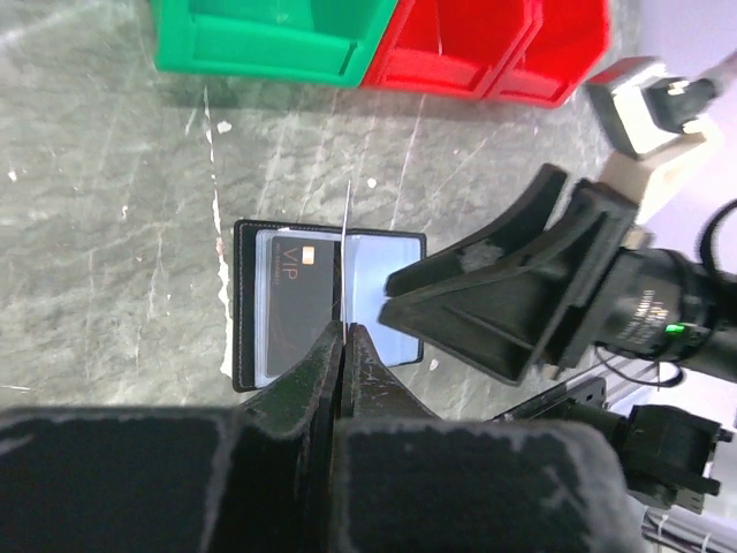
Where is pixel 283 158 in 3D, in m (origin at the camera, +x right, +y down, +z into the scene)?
(-0.053, -0.077, 0.286)

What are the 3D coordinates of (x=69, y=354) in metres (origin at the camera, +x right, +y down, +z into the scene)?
(-0.146, 0.037, 0.219)

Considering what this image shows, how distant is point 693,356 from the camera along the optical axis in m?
0.229

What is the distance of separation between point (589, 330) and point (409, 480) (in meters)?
0.212

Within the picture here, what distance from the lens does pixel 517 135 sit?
439mm

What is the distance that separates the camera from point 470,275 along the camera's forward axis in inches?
8.85

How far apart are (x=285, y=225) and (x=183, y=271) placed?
6.8cm

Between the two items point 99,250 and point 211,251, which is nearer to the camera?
point 99,250

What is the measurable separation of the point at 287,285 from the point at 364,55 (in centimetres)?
14.5

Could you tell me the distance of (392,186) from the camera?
0.343 m

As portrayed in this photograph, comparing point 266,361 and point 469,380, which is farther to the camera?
point 469,380

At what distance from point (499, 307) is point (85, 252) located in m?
0.207

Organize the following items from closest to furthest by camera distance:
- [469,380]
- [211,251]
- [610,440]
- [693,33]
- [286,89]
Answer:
[211,251] < [286,89] < [469,380] < [610,440] < [693,33]

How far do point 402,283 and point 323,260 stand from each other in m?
0.059

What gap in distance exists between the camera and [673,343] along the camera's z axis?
22.5 centimetres

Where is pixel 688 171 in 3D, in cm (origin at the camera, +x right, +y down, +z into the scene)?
(14.6, -4.9, 20.3)

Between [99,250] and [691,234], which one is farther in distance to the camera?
[691,234]

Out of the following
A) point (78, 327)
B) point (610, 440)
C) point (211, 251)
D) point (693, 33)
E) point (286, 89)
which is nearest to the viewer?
point (78, 327)

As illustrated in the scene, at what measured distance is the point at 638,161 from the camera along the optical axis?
21.2 cm

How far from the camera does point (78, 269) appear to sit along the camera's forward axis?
220mm

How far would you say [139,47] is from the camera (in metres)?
0.231

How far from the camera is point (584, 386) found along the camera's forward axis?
1.768 ft

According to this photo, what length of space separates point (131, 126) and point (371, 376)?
20.5 cm
